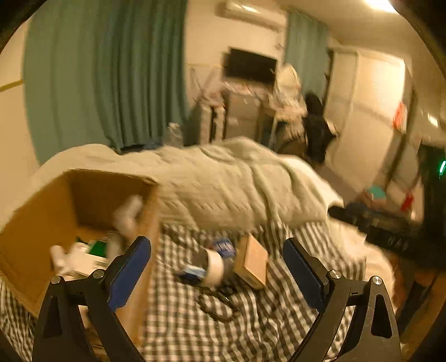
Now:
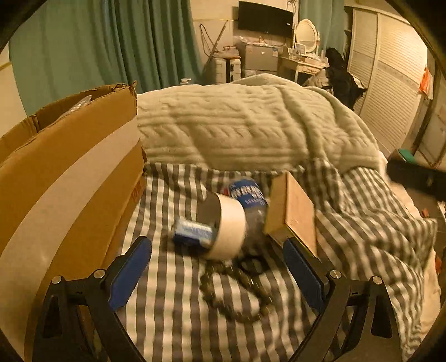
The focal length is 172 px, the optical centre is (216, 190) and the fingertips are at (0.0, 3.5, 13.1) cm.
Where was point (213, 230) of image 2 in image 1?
[205, 270]
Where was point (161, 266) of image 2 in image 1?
[174, 289]
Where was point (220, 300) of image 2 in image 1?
[209, 308]
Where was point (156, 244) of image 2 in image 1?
[169, 277]
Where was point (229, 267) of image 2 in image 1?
[213, 291]
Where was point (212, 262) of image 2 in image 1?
[203, 288]
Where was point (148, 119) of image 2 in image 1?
[160, 193]
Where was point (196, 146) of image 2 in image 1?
[191, 214]
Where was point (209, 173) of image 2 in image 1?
[199, 233]
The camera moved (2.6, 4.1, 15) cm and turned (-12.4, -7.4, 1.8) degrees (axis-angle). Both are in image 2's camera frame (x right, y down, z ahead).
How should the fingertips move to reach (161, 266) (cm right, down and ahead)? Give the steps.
Same point in image 1: (174, 289)
Lens distortion: too large to triangulate
Depth by eye ≈ 16.6 cm
Right of the camera ≈ -5.9 cm
Down from the camera ≈ 8.2 cm
From the fingertips = (right, down, depth) − fingertips = (-5.9, 8.2, 16.6) − (0.0, 3.5, 13.1) = (-5.9, 4.7, 3.5) cm
Between the fingers? no
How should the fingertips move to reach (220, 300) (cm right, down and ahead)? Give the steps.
Same point in image 1: (209, 308)
Lens distortion: too large to triangulate
Depth by eye ≈ 16.0 cm
Right of the camera ≈ 0.4 cm
Down from the camera ≈ 11.9 cm
From the fingertips = (right, down, depth) − fingertips = (0.4, 11.9, 16.0) − (0.0, 3.5, 13.1) = (0.4, 8.4, 2.9) cm
Between the fingers? no
